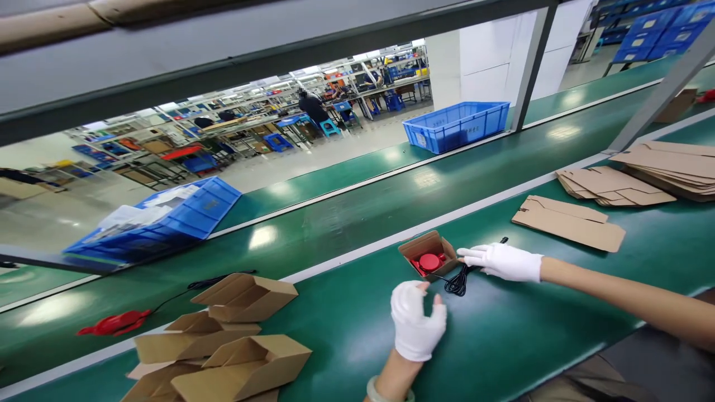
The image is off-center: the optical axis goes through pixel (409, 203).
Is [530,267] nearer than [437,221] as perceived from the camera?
Yes

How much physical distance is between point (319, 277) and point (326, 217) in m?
0.316

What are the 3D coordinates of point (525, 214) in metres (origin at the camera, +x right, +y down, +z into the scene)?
(0.327, 0.040, 0.496)

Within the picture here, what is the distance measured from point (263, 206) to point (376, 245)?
0.797 metres

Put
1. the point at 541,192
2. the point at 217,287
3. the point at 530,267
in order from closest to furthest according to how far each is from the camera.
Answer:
1. the point at 530,267
2. the point at 217,287
3. the point at 541,192

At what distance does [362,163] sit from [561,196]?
3.639ft

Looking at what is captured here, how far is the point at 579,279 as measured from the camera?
0.278 metres

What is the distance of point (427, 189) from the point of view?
724 mm

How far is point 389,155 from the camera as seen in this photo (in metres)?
1.191

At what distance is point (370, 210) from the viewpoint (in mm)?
678

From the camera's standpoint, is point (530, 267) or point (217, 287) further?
point (217, 287)

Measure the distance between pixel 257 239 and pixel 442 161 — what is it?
948 millimetres

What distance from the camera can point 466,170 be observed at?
2.672 feet

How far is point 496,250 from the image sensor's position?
358 millimetres

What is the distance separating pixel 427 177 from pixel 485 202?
316mm

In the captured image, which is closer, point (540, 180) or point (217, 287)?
point (217, 287)

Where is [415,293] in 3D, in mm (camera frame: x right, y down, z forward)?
(11, 193, 285)

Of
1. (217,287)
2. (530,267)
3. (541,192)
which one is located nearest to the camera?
(530,267)

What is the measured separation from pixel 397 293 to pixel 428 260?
0.375 feet

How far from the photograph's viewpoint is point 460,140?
0.913 metres

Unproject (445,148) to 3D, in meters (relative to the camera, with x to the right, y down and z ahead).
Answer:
(0.185, -0.373, 0.888)

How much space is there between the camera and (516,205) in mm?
535

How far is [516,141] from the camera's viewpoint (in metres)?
0.956
